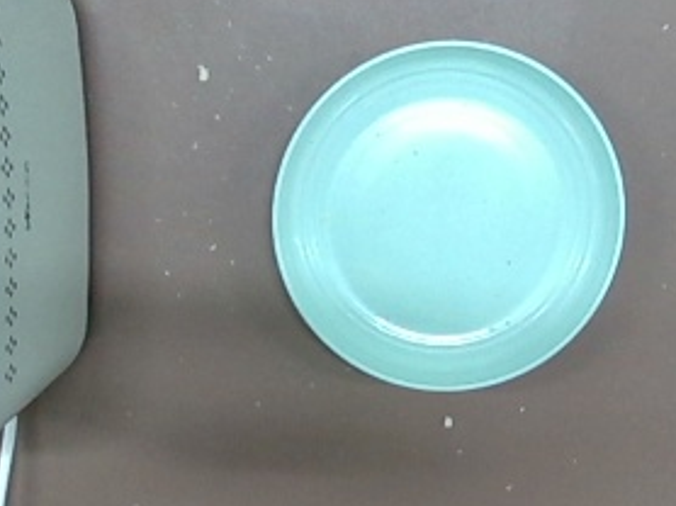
1. How wide must the gripper open to fit around the plate at [446, 210]? (in centimeters)
19.9
2. For this image, determine the depth of the plate at [446, 210]. (in centimeters)
55.0
